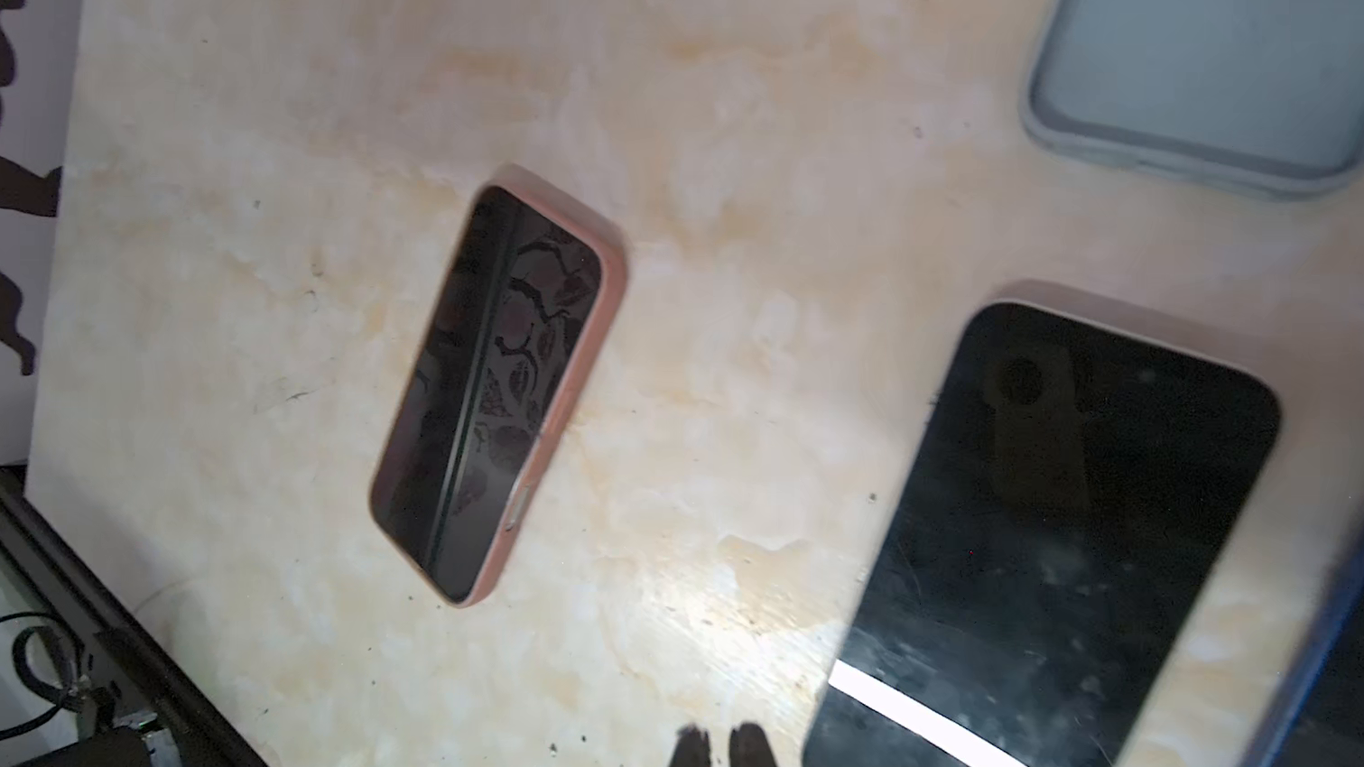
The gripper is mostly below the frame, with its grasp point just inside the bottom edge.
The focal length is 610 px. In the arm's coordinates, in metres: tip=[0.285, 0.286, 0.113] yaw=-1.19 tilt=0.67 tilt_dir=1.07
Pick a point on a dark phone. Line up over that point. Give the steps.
Dark phone: at (1094, 449)
Where the gripper would land: (852, 607)
Offset right in the picture ~ 0.061 m
Offset up in the picture ~ 0.044 m
Picture right, in the arm's axes = (cos(yaw), sin(yaw)) = (cos(-1.19), sin(-1.19)) = (0.372, -0.928)
Picture up, in the arm's axes = (-sin(yaw), cos(yaw)) = (0.928, 0.372)
Move = offset right * picture right + offset up * picture up = 0.061 * (0.372, -0.928) + 0.044 * (0.928, 0.372) = (0.064, -0.040) m
New position = tip + move = (0.285, 0.286) + (0.064, -0.040) = (0.349, 0.246) m
Length of the move = sqrt(0.064**2 + (-0.040)**2) = 0.075 m
Lined up before moving (within 0.02 m)? 0.075 >= 0.02, so no
